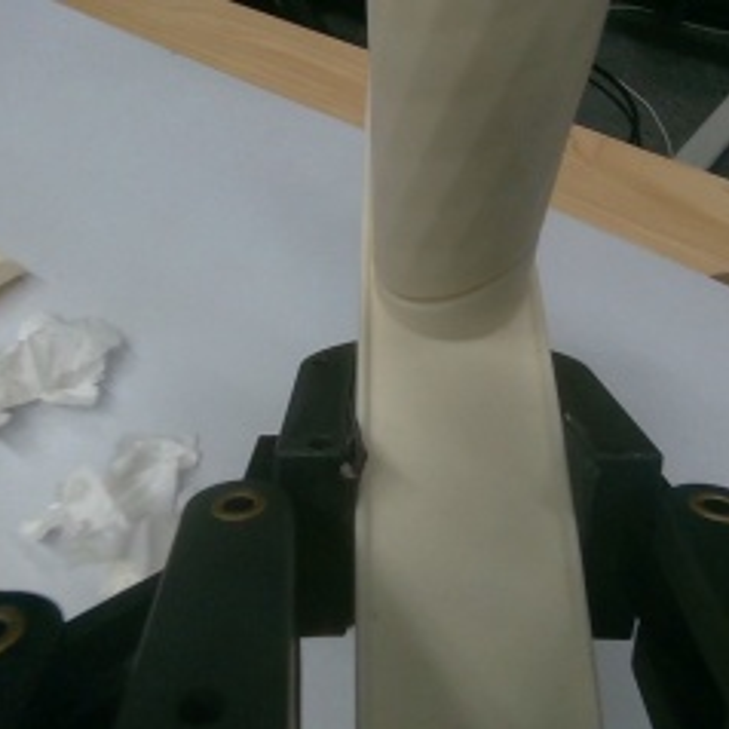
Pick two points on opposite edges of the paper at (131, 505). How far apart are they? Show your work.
True span ≈ 5.2 cm
Edges: (75, 562), (192, 445)
Apparent span = √((192 - 75)² + (562 - 445)²) = 165 px
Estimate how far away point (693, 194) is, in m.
0.338
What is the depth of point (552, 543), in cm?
7.9
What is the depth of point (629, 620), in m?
0.080
